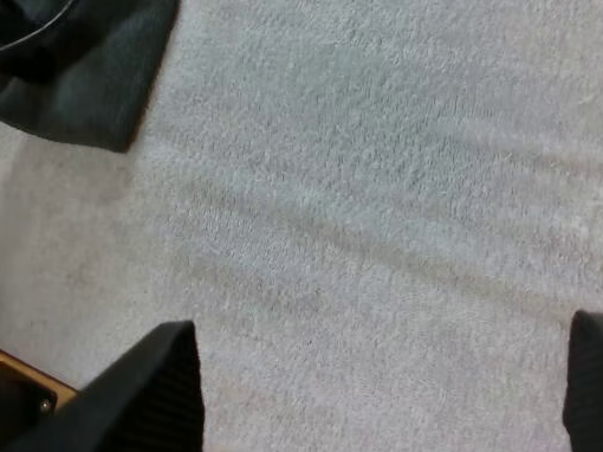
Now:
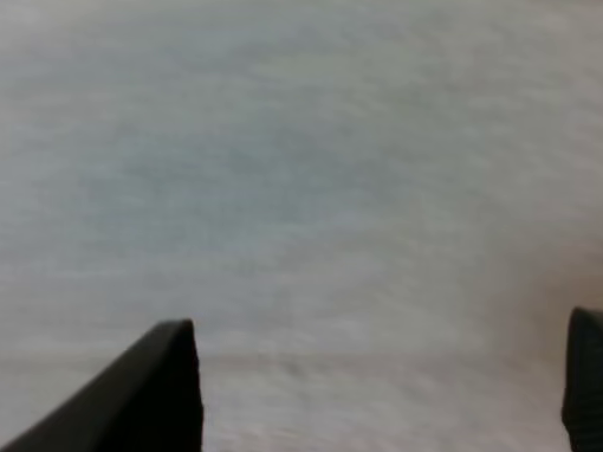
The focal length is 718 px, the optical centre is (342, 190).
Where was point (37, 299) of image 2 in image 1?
[477, 84]
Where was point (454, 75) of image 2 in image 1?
out of view
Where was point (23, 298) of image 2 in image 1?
[462, 80]
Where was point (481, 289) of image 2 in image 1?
out of view
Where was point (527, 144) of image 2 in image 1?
out of view
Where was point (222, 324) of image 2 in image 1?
out of view
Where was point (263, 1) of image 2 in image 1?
out of view
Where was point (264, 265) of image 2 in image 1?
out of view
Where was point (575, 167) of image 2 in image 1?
out of view
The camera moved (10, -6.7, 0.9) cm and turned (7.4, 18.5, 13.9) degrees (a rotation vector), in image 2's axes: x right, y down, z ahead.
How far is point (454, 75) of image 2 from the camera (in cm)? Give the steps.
In image 1: out of view, so can't triangulate
Depth by eye ≈ 36.6 cm
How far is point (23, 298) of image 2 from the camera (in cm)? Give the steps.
In image 1: (462, 80)
Lens distortion: small
With the camera's turn undone = (462, 80) rotated by (-7.4, -18.5, -13.9) degrees = (211, 176)
Disparity in x = 211 - 23 = 188 px
Pixels from centre = 211 - 342 = -131 px
Depth = (focal length · move right - pixels from centre · move ahead) / disparity = (718 · 10 - (-131) · 0.9) / 188 = (7180 - (-117.9)) / 188 = 7297.9 / 188 = 38.8 cm
